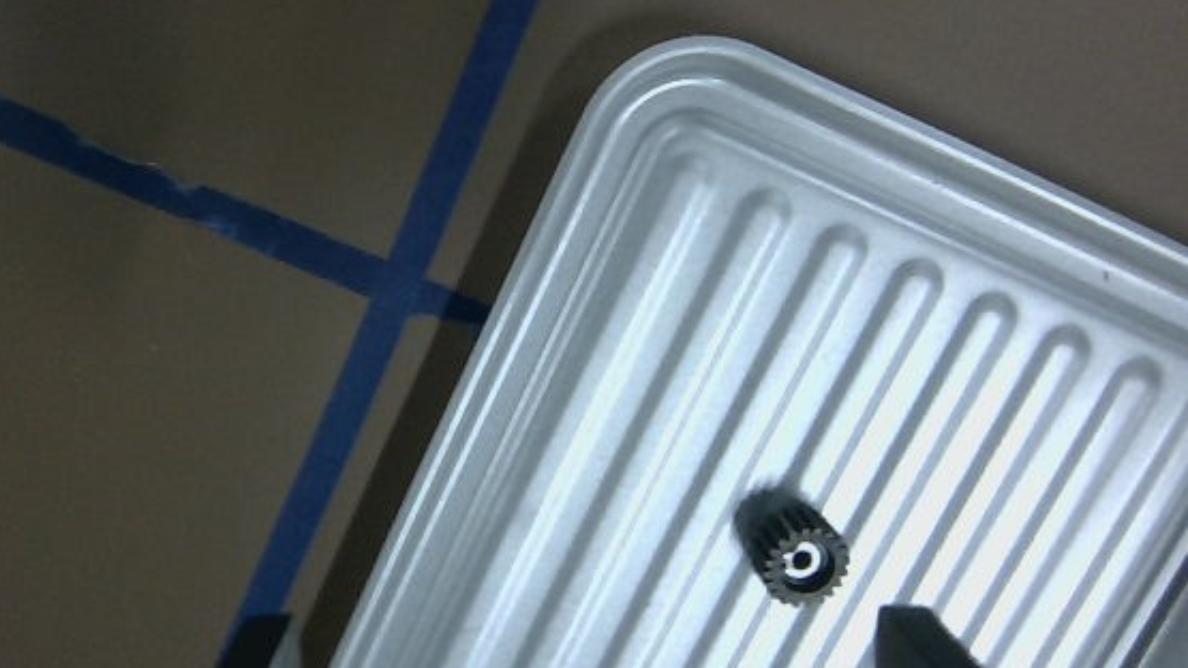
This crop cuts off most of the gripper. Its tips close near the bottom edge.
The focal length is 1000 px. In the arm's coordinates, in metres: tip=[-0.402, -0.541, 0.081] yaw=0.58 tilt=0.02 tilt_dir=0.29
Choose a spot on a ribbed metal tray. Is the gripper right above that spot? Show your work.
Ribbed metal tray: at (775, 283)
Where the gripper would land: (551, 477)
Offset right in the picture: about 0.053 m
Offset up in the picture: about 0.046 m
Picture right, in the arm's axes = (cos(yaw), sin(yaw)) = (cos(0.58), sin(0.58)) = (0.836, 0.548)
Picture up, in the arm's axes = (-sin(yaw), cos(yaw)) = (-0.548, 0.836)
Move = offset right * picture right + offset up * picture up = 0.053 * (0.836, 0.548) + 0.046 * (-0.548, 0.836) = (0.019, 0.068) m
New position = tip + move = (-0.402, -0.541) + (0.019, 0.068) = (-0.383, -0.473) m
Distance to move = sqrt(0.019^2 + 0.068^2) = 0.071 m
Lined up (within 0.02 m)? 0.071 >= 0.02, so no
